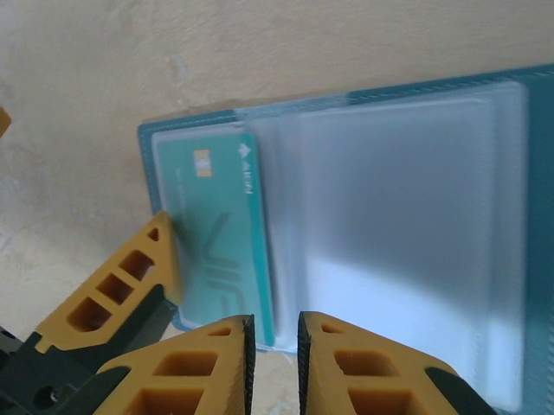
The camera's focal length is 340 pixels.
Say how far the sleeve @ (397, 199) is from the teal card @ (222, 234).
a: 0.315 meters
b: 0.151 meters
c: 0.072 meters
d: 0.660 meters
c
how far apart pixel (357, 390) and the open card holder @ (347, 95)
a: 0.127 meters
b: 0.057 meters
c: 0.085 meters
c
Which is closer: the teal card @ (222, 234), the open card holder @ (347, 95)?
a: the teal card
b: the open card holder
b
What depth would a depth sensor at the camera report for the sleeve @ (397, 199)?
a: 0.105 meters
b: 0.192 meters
a
